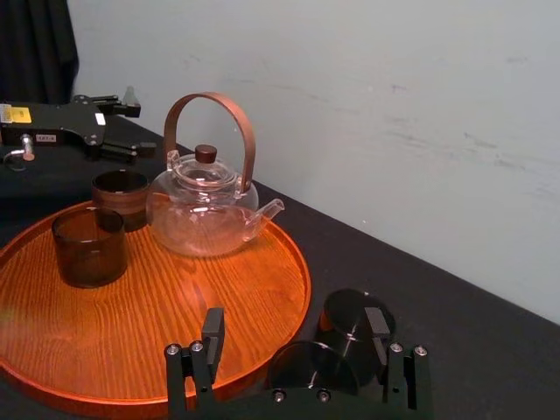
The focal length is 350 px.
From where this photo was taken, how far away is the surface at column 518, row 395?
32.8 cm
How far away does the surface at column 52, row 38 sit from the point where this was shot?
88.3 cm
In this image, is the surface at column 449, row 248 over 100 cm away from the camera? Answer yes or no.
No
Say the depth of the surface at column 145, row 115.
82.6 cm
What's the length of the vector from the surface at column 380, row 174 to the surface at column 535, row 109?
20.3 cm
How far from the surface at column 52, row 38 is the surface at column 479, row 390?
114.8 cm
